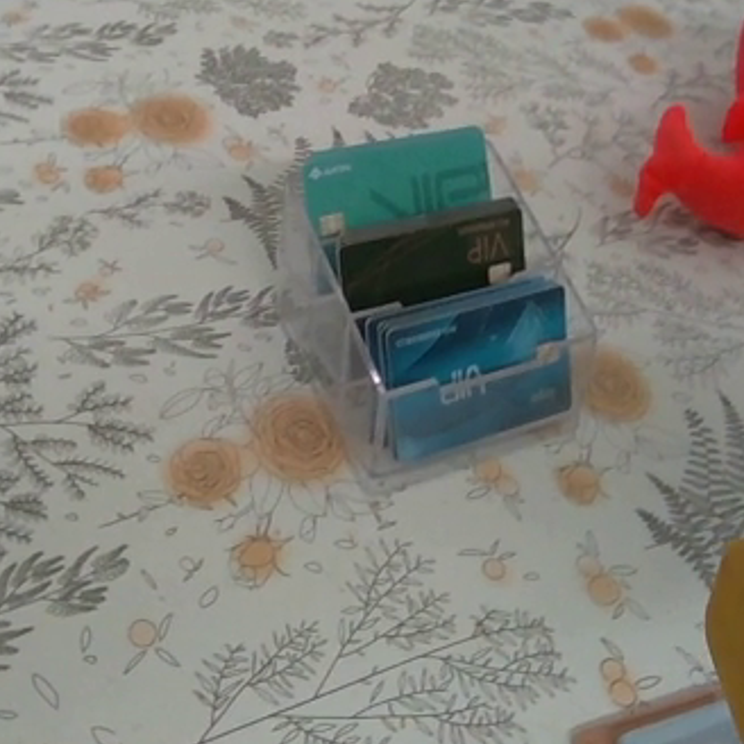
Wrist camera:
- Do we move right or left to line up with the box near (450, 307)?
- That's right.
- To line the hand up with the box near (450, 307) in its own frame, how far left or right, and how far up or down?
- It's 7.1 centimeters right and 9.7 centimeters down.
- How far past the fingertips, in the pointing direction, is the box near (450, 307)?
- About 24.1 centimeters, forward only.
